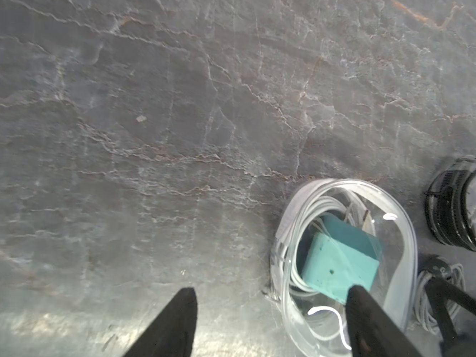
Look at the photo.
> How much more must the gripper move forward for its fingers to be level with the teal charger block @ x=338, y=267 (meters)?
Still 0.049 meters.
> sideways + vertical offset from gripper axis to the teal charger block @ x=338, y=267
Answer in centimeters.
Shift 4.7 centimeters to the right and 3.7 centimeters down.
